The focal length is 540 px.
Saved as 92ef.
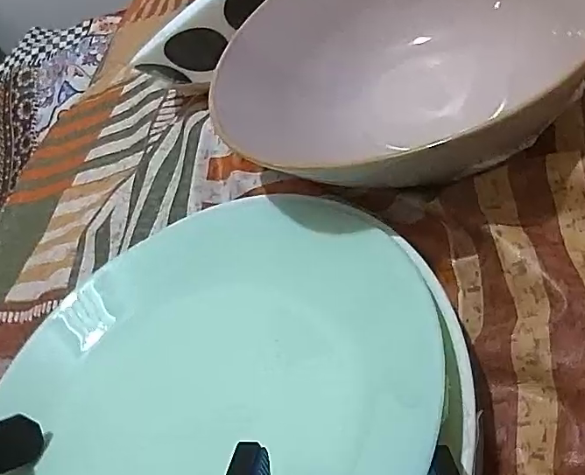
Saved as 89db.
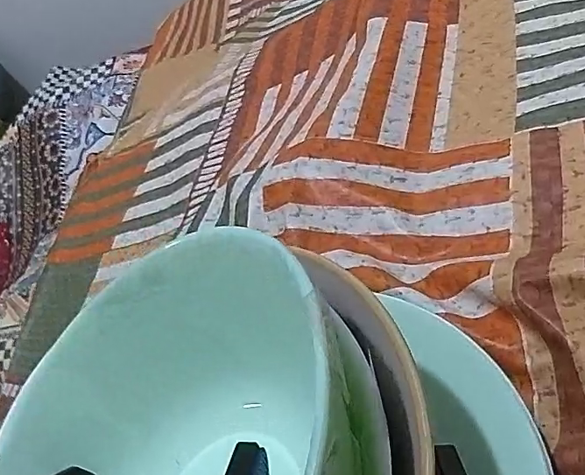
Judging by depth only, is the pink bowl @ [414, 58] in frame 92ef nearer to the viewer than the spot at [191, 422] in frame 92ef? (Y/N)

N

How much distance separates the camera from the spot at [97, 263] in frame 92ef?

Roughly 282 mm from the viewpoint.

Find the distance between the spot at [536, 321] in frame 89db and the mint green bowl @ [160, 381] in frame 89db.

Looks like 119 mm.

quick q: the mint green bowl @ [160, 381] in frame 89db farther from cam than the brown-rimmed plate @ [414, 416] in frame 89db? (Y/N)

Y

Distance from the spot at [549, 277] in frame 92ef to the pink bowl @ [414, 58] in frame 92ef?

My estimate is 131 mm.

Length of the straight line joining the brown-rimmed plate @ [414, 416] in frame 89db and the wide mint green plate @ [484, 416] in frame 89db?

It comes to 48 mm.

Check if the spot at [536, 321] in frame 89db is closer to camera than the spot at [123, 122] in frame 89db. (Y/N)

Y

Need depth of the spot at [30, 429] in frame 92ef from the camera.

It's about 174 mm away.

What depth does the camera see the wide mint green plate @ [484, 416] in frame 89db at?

Somewhere near 133 mm.

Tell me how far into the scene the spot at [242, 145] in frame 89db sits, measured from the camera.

Around 351 mm.

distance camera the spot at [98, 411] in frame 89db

167 mm from the camera.

